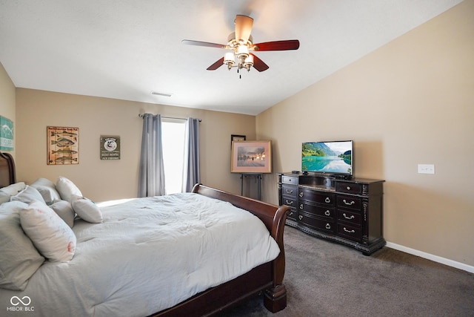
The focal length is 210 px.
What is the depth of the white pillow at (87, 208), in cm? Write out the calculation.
Opposite edges: (72, 199), (102, 221)
Real size ≈ 33.7 cm
Apparent size = √((102 − 72)² + (221 − 199)²) = 37 px
Depth = focal length × real size ÷ apparent size = 210 × 33.7 ÷ 37 = 191.3 cm
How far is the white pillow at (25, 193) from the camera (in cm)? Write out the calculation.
Opposite edges: (11, 196), (45, 203)
Real size ≈ 29.3 cm
Apparent size = √((45 − 11)² + (203 − 196)²) = 35 px
Depth = focal length × real size ÷ apparent size = 210 × 29.3 ÷ 35 = 175.8 cm
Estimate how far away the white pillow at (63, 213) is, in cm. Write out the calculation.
Opposite edges: (51, 204), (73, 226)
Real size ≈ 26.7 cm
Apparent size = √((73 − 51)² + (226 − 204)²) = 31 px
Depth = focal length × real size ÷ apparent size = 210 × 26.7 ÷ 31 = 180.9 cm
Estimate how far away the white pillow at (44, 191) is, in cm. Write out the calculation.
Opposite edges: (37, 178), (58, 201)
Real size ≈ 31.6 cm
Apparent size = √((58 − 37)² + (201 − 178)²) = 31 px
Depth = focal length × real size ÷ apparent size = 210 × 31.6 ÷ 31 = 214.1 cm
